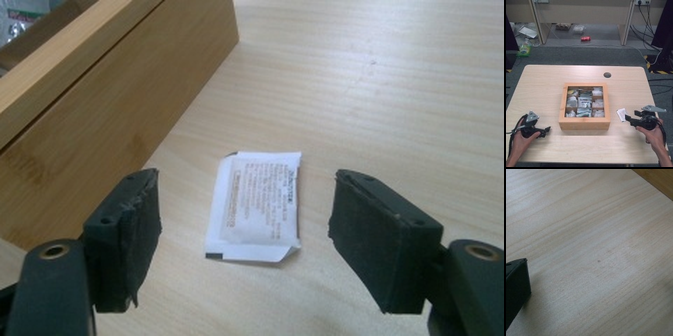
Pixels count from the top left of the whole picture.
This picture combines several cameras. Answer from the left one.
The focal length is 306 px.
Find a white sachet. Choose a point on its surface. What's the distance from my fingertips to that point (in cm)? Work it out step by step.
Where the fingertips would meet: pixel (241, 186), depth ≈ 11.2 cm
White sachet: pixel (258, 205), depth ≈ 16.7 cm
Ahead = object depth − fingertip depth = 16.7 − 11.2 = 5.5 cm
Right of the fingertips ≈ 1.3 cm
Down from the fingertips ≈ 1.4 cm
Distance = √(ahead² + right² + down²) = √(5.5² + 1.3² + 1.4²) = 5.8 cm
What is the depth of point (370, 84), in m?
0.21
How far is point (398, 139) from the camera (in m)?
0.18
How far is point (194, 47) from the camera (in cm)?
21.9
